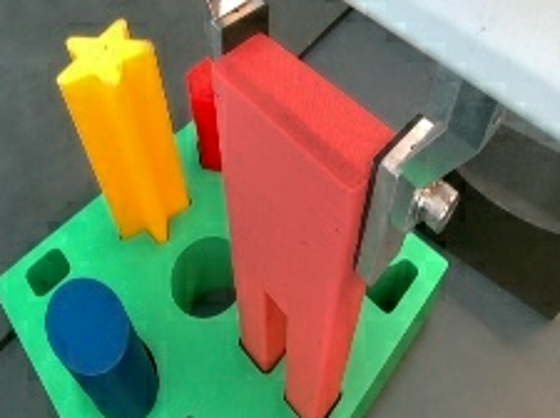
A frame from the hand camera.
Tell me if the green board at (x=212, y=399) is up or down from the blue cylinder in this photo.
down
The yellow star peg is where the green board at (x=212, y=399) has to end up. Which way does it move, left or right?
left
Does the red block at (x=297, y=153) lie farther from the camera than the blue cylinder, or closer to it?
closer
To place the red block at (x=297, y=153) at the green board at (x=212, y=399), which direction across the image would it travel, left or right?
left
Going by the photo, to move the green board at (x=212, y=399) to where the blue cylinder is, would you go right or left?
left
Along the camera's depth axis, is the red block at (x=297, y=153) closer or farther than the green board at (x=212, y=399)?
closer
